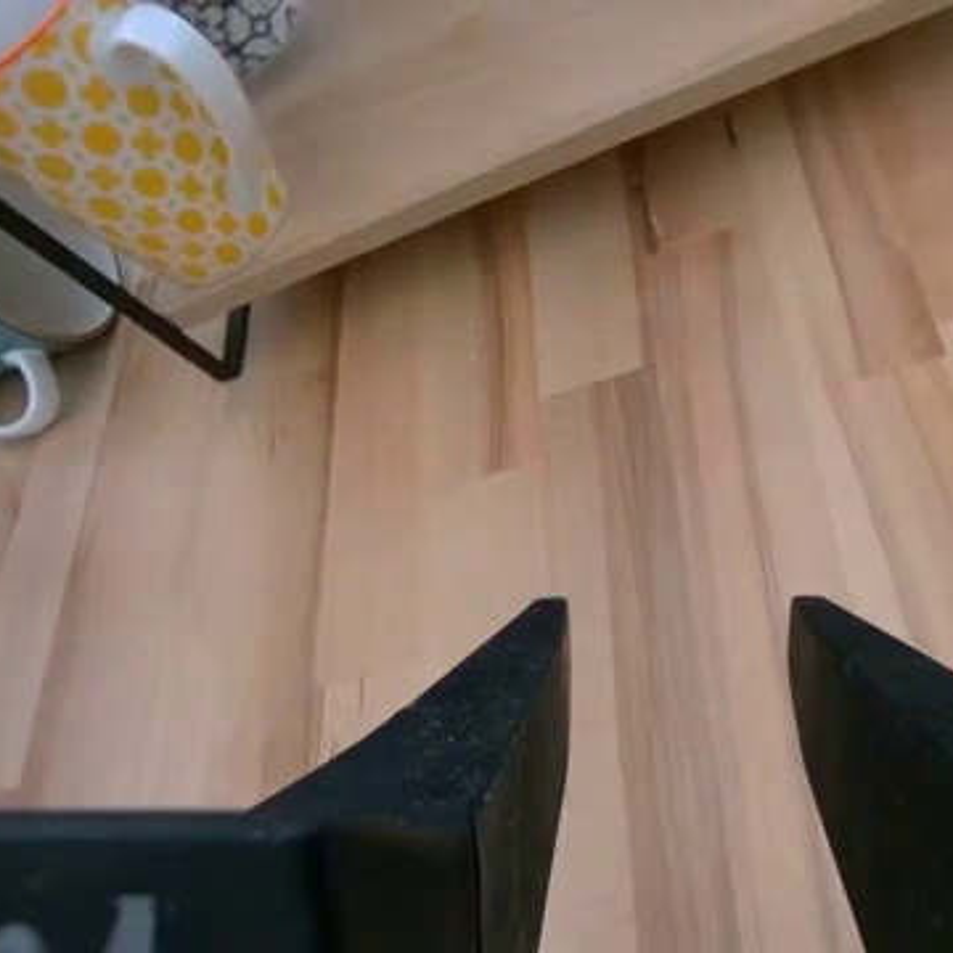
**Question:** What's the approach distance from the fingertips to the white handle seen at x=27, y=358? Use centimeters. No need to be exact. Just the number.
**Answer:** 32

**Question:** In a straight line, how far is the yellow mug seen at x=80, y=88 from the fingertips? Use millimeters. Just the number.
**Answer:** 279

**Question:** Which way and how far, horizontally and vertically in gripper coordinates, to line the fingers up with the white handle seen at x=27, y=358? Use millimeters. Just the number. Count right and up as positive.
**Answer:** -295, -35

